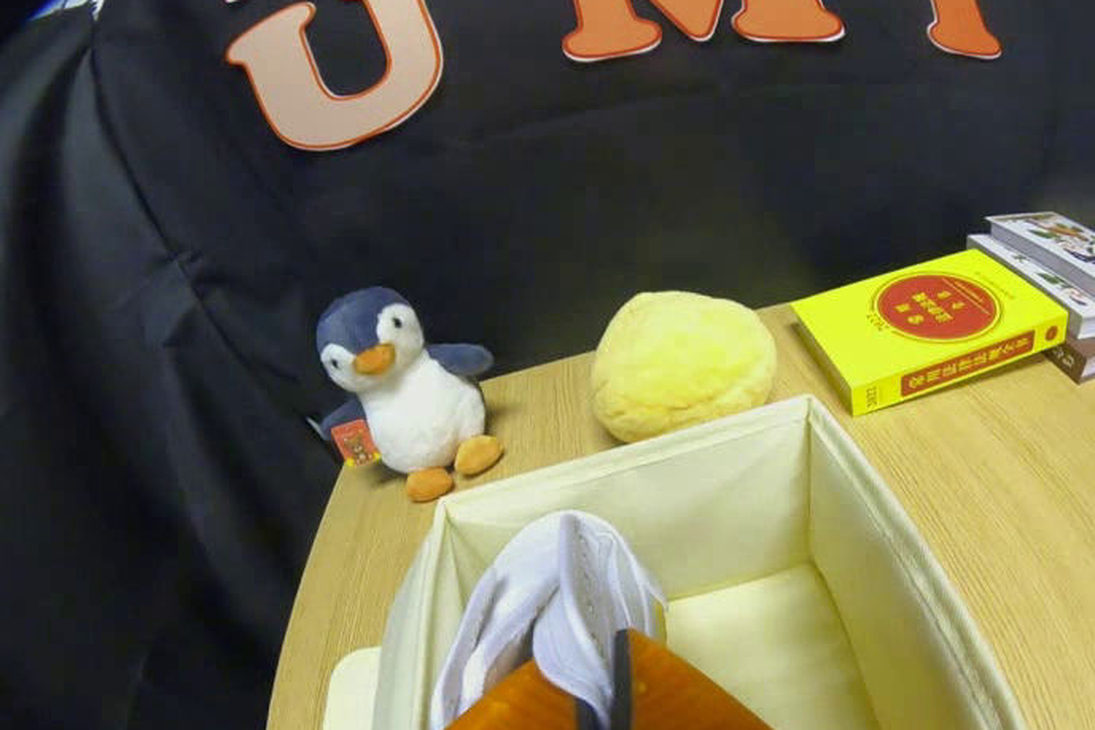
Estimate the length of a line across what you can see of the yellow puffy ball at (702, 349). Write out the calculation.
Physical span ≈ 15.9 cm
Endpoints: (591, 380), (768, 331)
Span in pixels = √((768 - 591)² + (380 - 331)²) = 184 px
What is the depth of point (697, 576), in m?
0.317
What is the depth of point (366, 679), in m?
0.336
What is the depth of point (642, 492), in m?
0.263
